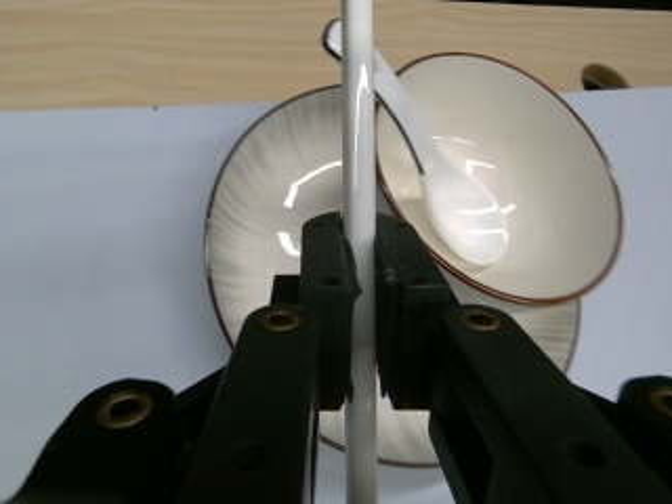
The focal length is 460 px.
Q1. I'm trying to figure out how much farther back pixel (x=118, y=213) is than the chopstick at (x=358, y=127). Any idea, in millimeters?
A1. Roughly 111 mm.

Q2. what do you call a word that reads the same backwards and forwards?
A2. a palindrome

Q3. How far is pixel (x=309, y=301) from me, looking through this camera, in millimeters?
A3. Roughly 78 mm.

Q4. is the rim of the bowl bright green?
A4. no, it's brown

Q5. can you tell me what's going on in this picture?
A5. a black gripper is holding a thin white stick above a plate and a bowl with a white spoon in it.

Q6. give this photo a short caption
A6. robot gripper over some tableware

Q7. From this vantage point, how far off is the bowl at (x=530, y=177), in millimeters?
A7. Roughly 215 mm.

